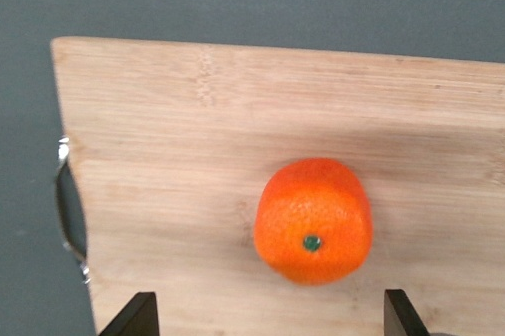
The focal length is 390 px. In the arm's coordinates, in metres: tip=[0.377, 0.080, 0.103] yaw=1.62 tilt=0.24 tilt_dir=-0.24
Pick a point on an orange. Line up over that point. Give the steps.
Orange: at (313, 221)
Where the gripper would land: (282, 261)
Offset right in the image ≈ 0.016 m
Offset up in the image ≈ 0.023 m
Image right, in the arm's axes = (cos(yaw), sin(yaw)) = (cos(1.62), sin(1.62)) = (-0.049, 0.999)
Image up, in the arm's axes = (-sin(yaw), cos(yaw)) = (-0.999, -0.049)
Move = offset right × image right + offset up × image up = 0.016 × (-0.049, 0.999) + 0.023 × (-0.999, -0.049) = (-0.024, 0.015) m
Target = tip + move = (0.377, 0.080) + (-0.024, 0.015) = (0.353, 0.095) m
Length of the move = √((-0.024)² + 0.015²) = 0.028 m
Already lined up (within 0.02 m)? 0.028 ≥ 0.02, so no
